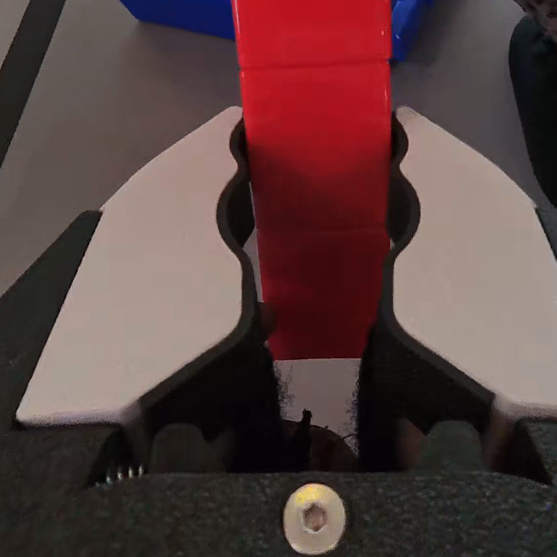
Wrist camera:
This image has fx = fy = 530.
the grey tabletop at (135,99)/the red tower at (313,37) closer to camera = the red tower
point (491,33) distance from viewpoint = 37.3 cm
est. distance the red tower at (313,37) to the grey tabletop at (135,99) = 39.9 cm
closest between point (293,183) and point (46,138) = point (293,183)
